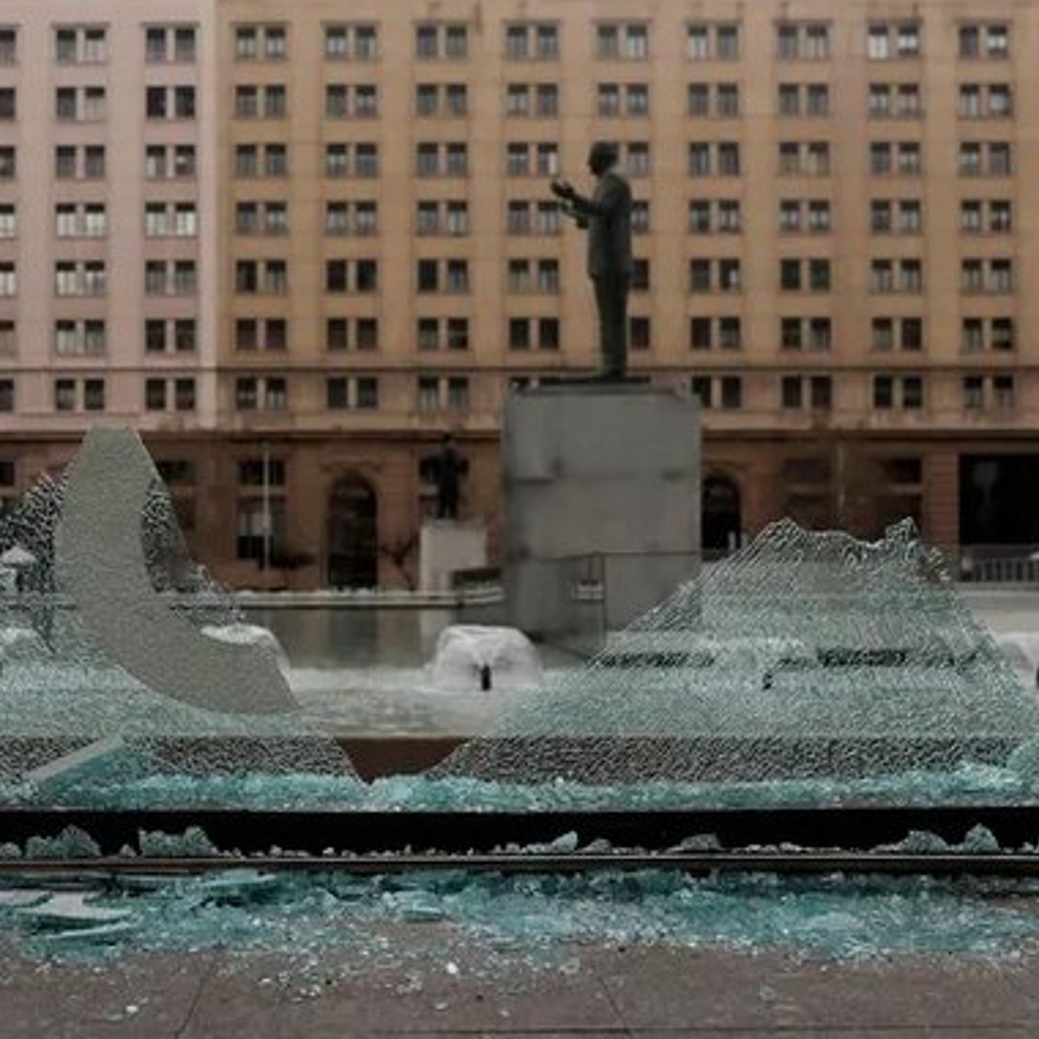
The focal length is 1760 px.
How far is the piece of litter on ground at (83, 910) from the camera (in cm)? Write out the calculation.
Endpoints: (23, 912), (130, 912)
True span ≈ 34.6 cm
Apparent span = 130 - 23 = 107 px
Distance from the camera = focal length * true span / apparent span = 1760 * 34.6 / 107 = 569.1 cm
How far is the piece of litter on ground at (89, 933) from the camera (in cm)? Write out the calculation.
Endpoints: (44, 940), (136, 929)
True span ≈ 28.5 cm
Apparent span = sqrt((136 - 44)^2 + (940 - 929)^2) = 93 px
Distance from the camera = focal length * true span / apparent span = 1760 * 28.5 / 93 = 539.4 cm
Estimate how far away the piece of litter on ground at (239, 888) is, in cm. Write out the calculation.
Endpoints: (195, 887), (283, 887)
True span ≈ 30.5 cm
Apparent span = 283 - 195 = 88 px
Distance from the camera = focal length * true span / apparent span = 1760 * 30.5 / 88 = 610.0 cm
